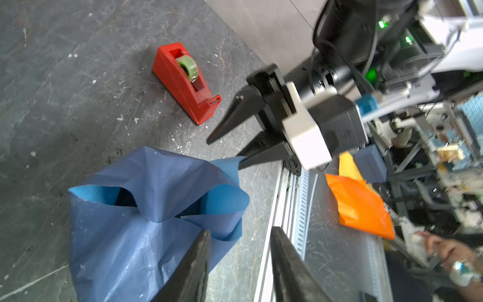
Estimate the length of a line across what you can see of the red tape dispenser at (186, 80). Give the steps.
Real size: about 8.0 cm
Edges: (170, 93), (200, 70)
Apparent size = sqrt((200 - 170)^2 + (93 - 70)^2) = 38 px
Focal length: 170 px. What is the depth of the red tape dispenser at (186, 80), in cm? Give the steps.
Distance = focal length * real size / apparent size = 170 * 8.0 / 38 = 35.8 cm
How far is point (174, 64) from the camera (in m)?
0.330
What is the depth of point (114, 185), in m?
0.144
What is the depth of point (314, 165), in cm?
11.6
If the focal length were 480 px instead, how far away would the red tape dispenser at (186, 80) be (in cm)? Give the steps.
Distance = focal length * real size / apparent size = 480 * 8.0 / 38 = 101.1 cm
